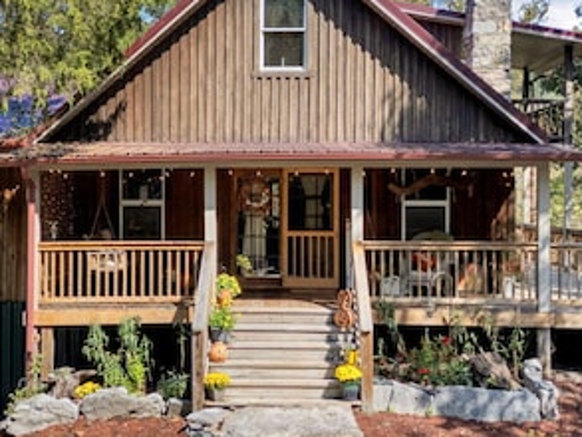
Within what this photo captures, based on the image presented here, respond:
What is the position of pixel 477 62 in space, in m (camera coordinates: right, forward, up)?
(3.43, 14.11, 2.89)

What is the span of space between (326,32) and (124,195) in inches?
187

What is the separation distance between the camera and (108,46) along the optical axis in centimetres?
1046

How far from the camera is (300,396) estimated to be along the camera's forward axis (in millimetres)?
10155

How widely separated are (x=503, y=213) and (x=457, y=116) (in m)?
2.39

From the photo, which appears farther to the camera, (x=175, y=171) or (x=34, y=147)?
(x=175, y=171)

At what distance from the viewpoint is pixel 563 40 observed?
14.6 m

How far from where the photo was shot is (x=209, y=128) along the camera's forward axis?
1246 centimetres

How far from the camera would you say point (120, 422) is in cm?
984

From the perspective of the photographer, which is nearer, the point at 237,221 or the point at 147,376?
the point at 147,376

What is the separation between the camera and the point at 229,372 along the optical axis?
10447mm

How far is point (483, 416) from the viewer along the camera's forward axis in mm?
10239

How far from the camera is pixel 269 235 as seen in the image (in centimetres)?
1402

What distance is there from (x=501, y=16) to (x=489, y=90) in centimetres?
261

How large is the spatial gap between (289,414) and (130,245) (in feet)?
12.3

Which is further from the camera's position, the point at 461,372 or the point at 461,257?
the point at 461,257

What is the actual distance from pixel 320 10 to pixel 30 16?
5106 mm

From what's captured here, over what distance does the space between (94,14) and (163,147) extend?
2.47 meters

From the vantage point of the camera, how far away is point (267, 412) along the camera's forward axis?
9389 mm

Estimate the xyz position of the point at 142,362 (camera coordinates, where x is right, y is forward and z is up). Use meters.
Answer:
(-2.17, 10.84, -2.09)

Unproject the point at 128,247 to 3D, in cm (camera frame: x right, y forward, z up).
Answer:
(-250, 1139, -44)
